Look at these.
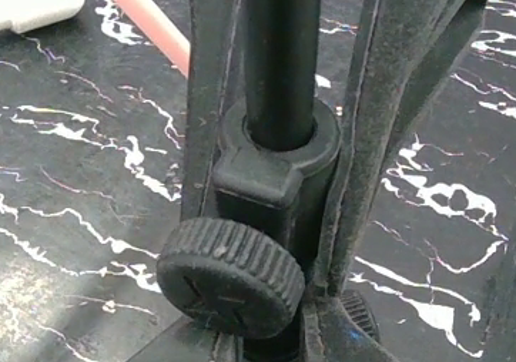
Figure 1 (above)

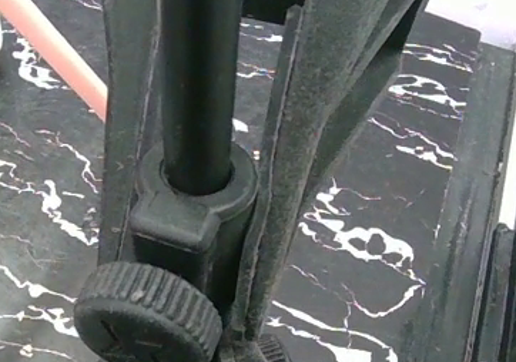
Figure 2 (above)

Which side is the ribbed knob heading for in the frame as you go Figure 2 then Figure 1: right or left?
Right

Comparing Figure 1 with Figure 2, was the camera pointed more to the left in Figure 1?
Yes

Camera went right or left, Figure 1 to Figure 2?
Right

